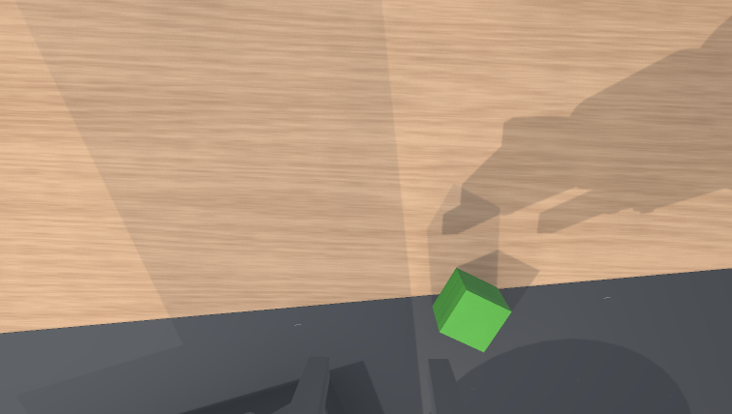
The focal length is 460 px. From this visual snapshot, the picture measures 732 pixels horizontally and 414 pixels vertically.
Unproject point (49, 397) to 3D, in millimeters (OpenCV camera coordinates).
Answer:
(-181, 109, 267)

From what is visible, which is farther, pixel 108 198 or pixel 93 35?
pixel 108 198

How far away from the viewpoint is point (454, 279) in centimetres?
23.9

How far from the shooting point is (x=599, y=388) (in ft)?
0.875

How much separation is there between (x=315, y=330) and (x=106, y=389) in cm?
12.7

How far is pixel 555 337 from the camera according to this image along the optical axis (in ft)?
0.841

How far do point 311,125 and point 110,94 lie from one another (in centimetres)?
9.4

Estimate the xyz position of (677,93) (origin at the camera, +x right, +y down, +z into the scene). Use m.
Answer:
(0.149, -0.054, 0.218)

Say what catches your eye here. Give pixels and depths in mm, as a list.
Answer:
- cube (470, 310): 222 mm

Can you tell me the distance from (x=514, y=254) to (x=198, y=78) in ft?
0.590

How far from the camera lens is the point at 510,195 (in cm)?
23.3

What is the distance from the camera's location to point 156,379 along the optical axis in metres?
0.264

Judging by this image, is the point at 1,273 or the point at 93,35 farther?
the point at 1,273

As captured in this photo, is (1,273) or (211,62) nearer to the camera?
(211,62)

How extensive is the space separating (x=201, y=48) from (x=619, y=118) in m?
0.200

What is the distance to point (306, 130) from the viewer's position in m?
0.223

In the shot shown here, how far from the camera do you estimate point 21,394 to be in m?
0.267

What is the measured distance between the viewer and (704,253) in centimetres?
24.2
